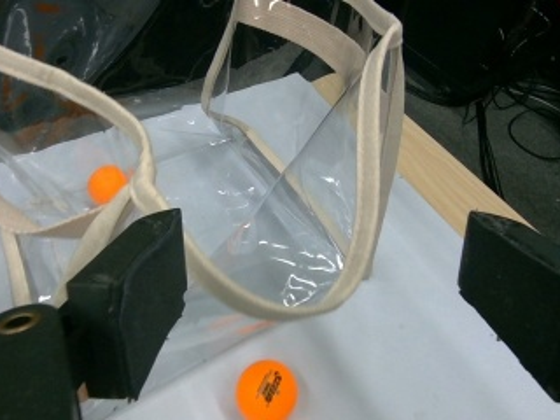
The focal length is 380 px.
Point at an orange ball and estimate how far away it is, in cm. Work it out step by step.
Pixel: (266, 385)
Edge pixels: (237, 390), (296, 390)
Span in the image = 296 − 237 = 59 px
Actual span ≈ 3.7 cm
Depth = focal length × actual span ÷ span in the image = 380 × 3.7 ÷ 59 = 23.8 cm
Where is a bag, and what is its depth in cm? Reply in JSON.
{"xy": [258, 147], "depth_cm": 40.1}
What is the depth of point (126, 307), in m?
0.07
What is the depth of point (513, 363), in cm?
29.2
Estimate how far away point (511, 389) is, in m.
0.28
